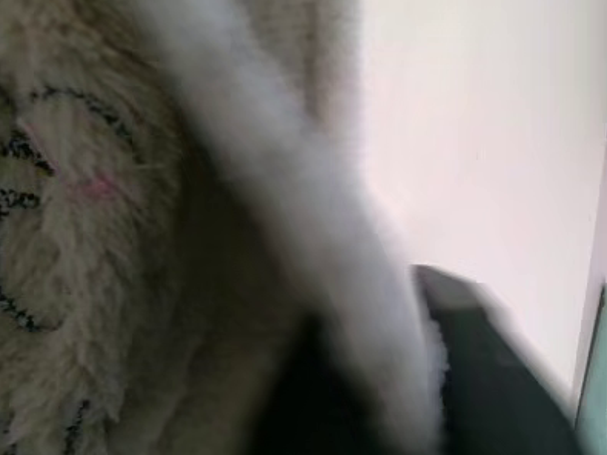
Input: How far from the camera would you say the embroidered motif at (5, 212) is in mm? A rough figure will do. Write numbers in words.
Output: Seventy millimetres.
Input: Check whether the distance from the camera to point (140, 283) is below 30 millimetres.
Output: No.
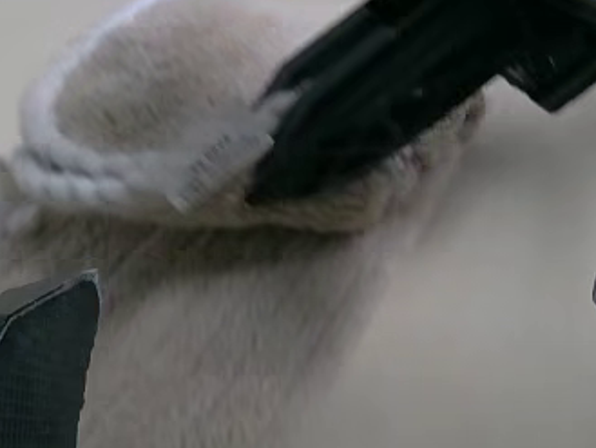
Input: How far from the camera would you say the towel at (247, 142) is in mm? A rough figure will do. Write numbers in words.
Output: One hundred sixty-three millimetres.
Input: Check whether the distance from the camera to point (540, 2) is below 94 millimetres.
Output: No.
